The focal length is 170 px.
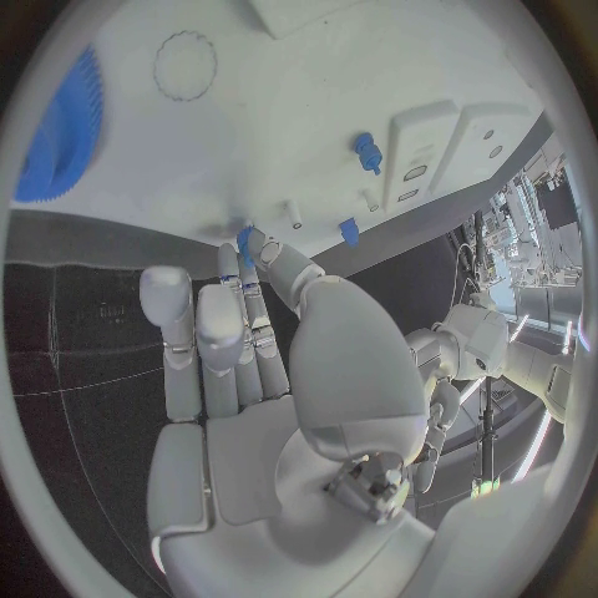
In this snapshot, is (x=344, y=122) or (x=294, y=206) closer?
(x=344, y=122)

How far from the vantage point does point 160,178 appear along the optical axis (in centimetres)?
6.5

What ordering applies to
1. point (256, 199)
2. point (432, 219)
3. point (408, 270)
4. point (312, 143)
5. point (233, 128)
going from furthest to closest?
1. point (408, 270)
2. point (432, 219)
3. point (256, 199)
4. point (312, 143)
5. point (233, 128)

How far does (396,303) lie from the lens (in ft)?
1.908

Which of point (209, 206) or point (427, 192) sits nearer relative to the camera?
point (209, 206)

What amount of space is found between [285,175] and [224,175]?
40mm

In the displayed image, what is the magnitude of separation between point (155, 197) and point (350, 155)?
0.422 feet

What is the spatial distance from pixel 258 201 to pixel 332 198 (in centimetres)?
6.8

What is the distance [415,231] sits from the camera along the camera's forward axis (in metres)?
0.313

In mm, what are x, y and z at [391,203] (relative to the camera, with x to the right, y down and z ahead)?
(110, -85, 157)

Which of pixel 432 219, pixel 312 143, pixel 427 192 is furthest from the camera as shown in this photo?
pixel 432 219

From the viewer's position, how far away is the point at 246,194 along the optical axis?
0.106 metres

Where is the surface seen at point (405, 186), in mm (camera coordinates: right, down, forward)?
(110, -88, 129)

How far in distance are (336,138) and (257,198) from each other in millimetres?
64

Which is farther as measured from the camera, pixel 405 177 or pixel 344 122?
pixel 405 177

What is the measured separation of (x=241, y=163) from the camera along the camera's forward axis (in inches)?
3.20

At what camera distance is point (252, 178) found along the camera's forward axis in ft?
0.311

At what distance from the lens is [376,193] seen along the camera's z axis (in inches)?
5.85

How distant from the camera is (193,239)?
0.423ft

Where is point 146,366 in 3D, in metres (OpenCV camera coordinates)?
(-0.505, 0.189, 0.425)

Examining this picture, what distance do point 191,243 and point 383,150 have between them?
0.171 meters

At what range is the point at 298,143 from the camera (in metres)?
0.081

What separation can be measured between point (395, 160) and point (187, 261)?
0.675ft
